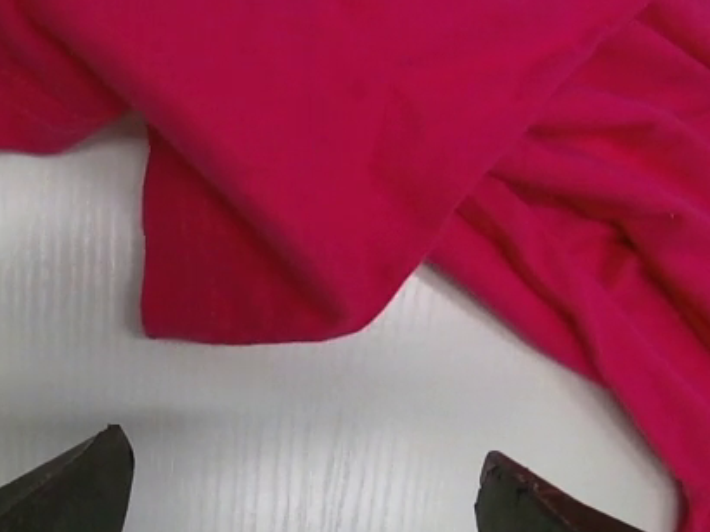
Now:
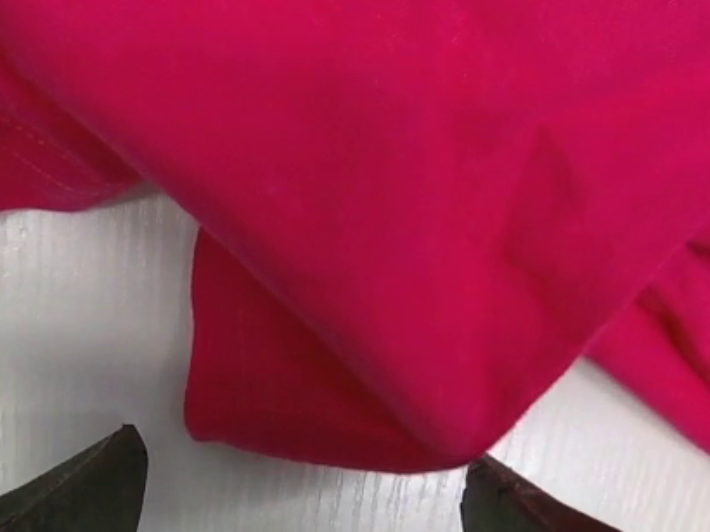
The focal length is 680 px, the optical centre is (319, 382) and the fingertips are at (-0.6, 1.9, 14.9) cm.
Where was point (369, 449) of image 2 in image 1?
[290, 324]
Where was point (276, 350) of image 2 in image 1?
[212, 256]
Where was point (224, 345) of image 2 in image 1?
[170, 257]
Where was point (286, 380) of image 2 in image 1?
[222, 278]
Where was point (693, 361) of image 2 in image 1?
[522, 273]
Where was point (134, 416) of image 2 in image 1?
[98, 322]
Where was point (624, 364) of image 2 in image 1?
[471, 274]
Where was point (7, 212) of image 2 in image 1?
out of view
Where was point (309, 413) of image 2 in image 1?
[241, 302]
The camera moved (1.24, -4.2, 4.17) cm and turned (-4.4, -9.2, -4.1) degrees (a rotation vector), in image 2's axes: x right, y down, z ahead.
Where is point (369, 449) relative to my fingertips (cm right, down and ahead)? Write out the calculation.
In image 1: (290, 324)
Lens distortion: small
Without the rotation = (290, 324) rotated by (4.4, 9.2, 4.1) degrees = (406, 272)
Shift in y = 272 - 449 = -177 px
Pixels from centre = 272 - 382 = -110 px
Depth = (focal length · move down - pixels from centre · move ahead) / shift = (680 · (-4.2) - (-110) · 4.17) / (-177) = (-2856 - (-458.7)) / (-177) = -2397.3 / (-177) = 13.5 cm
Right of the camera = (x - centre x) · depth / focal length = (369 - 319) · 13.5 / 680 = 1.0 cm
Down from the camera = (y - centre y) · depth / focal length = (449 - 382) · 13.5 / 680 = 1.3 cm
From the fingertips = (right, down, depth) - fingertips = (1.0, 1.3, 13.5) - (-0.6, 1.9, 14.9) = (1.6, -0.6, -1.4) cm
Between the fingers? maybe
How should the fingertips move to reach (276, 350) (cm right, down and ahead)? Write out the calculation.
In image 1: (212, 256)
Lens distortion: small
Without the rotation = (212, 256) rotated by (4.4, 9.2, 4.1) degrees = (332, 199)
Shift in y = 199 - 350 = -151 px
Pixels from centre = 199 - 382 = -183 px
Depth = (focal length · move down - pixels from centre · move ahead) / shift = (680 · (-4.2) - (-183) · 4.17) / (-151) = (-2856 - (-763.11)) / (-151) = -2092.89 / (-151) = 13.9 cm
Right of the camera = (x - centre x) · depth / focal length = (276 - 319) · 13.9 / 680 = -0.9 cm
Down from the camera = (y - centre y) · depth / focal length = (350 - 382) · 13.9 / 680 = -0.7 cm
From the fingertips = (right, down, depth) - fingertips = (-0.9, -0.7, 13.9) - (-0.6, 1.9, 14.9) = (-0.3, -2.6, -1.0) cm
Between the fingers? no
